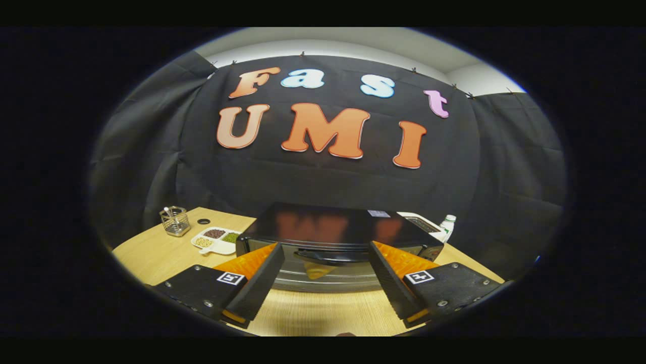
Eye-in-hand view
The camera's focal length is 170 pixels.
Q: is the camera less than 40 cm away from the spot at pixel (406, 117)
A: Nope.
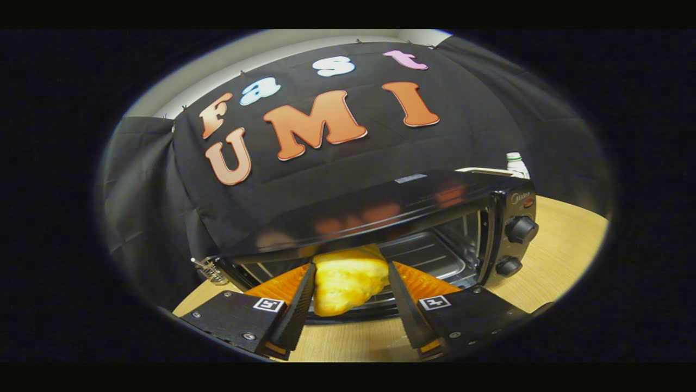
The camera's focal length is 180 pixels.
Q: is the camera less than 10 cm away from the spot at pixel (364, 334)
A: Nope.
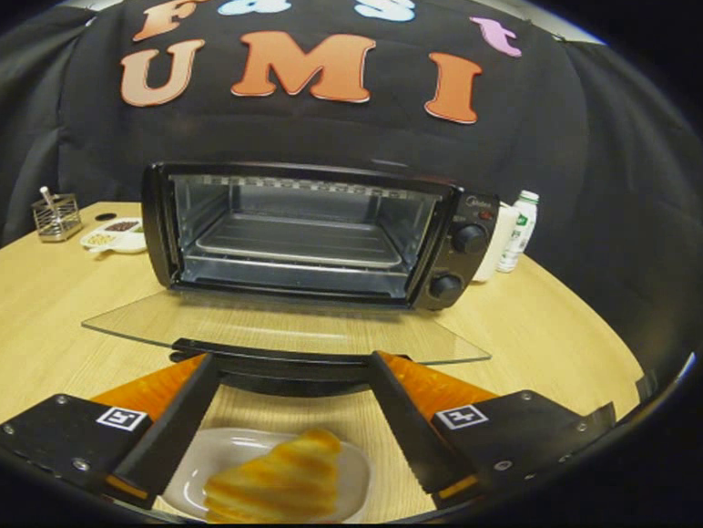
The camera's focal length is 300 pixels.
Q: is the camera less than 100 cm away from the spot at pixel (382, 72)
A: Yep.
